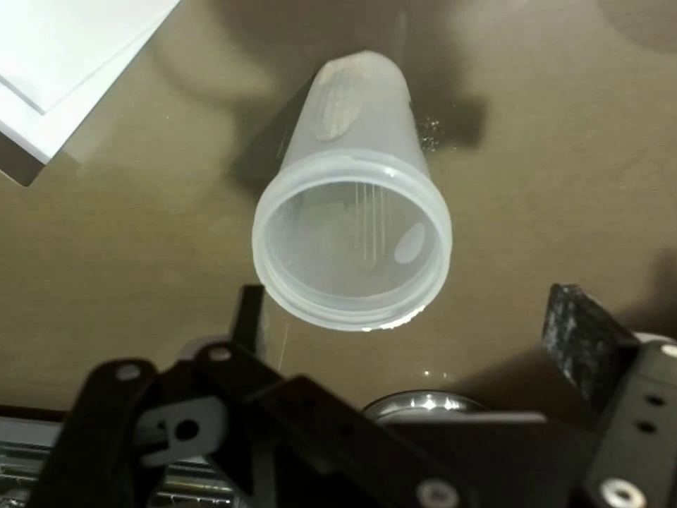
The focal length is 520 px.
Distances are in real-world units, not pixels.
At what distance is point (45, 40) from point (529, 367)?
0.527m

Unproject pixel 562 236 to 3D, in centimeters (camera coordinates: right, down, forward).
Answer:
(18.7, -1.5, 44.4)

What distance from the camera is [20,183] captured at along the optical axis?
1.453 feet

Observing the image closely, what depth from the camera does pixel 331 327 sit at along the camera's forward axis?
0.255m

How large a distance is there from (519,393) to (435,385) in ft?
0.299

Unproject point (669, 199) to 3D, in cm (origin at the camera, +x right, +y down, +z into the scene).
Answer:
(25.7, -4.3, 41.7)

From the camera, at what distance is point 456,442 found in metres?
0.092

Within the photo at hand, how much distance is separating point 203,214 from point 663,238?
1.271 ft

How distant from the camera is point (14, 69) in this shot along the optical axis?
0.380 m

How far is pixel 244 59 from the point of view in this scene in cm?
36.6

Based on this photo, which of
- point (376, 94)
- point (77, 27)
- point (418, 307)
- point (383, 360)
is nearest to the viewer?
point (418, 307)

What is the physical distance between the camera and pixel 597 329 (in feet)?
0.447

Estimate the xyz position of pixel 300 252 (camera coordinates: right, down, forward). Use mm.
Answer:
(-20, -1, 270)

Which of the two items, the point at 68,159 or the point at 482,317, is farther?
the point at 482,317

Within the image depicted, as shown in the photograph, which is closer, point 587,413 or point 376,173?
point 376,173

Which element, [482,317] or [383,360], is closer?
[482,317]

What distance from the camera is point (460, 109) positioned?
0.379m

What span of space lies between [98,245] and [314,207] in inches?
10.85

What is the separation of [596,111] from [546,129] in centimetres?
3.3

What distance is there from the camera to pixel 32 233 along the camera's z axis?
477mm

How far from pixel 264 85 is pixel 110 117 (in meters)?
0.128

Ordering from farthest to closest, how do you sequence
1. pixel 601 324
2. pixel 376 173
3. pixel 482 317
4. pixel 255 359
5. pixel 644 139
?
pixel 482 317 > pixel 644 139 > pixel 376 173 > pixel 601 324 > pixel 255 359

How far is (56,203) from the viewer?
454mm
